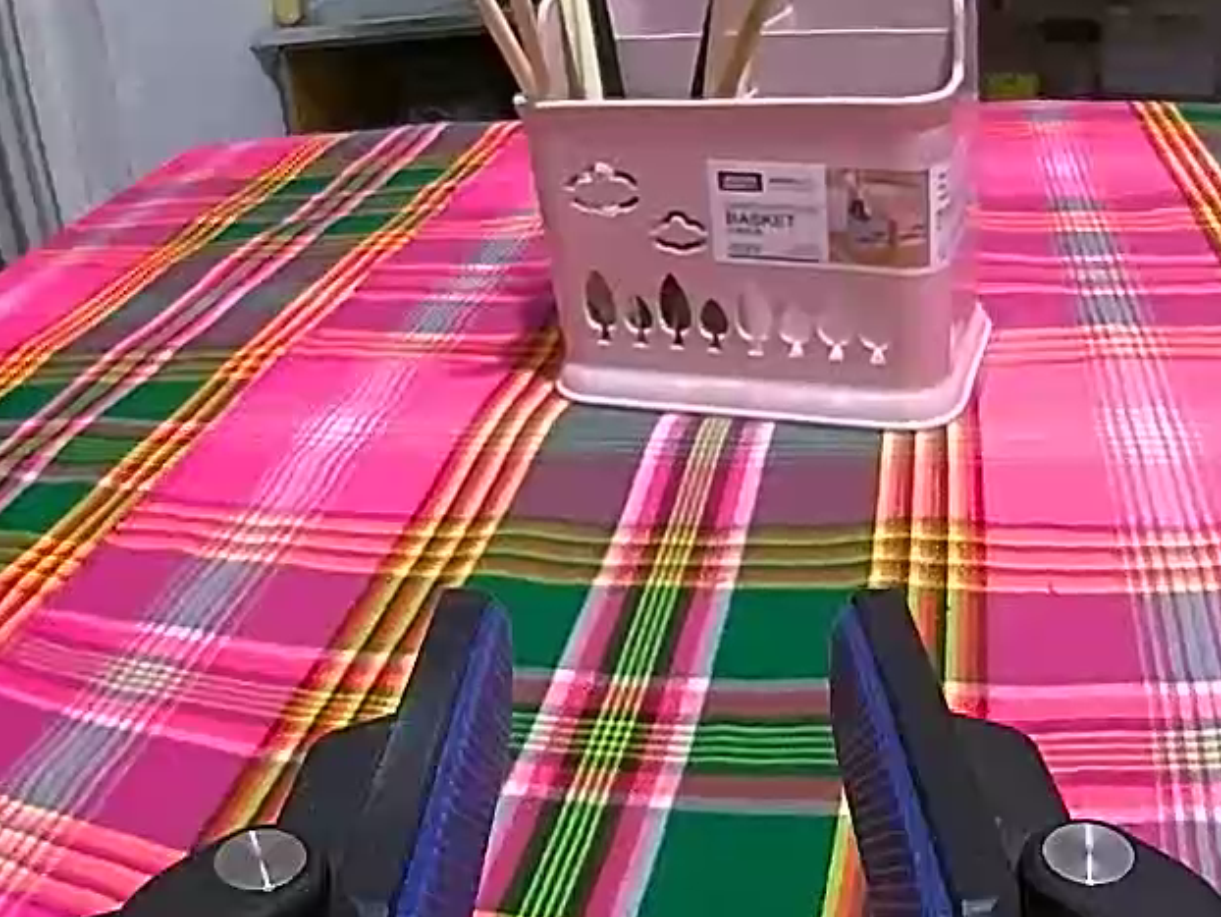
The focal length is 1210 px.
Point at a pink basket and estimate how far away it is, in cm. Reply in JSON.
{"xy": [762, 252], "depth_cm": 38.3}
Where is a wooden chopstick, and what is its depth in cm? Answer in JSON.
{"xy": [532, 91], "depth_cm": 40.0}
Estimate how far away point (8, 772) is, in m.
0.27
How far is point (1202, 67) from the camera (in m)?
1.50
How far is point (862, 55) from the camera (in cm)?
38.8
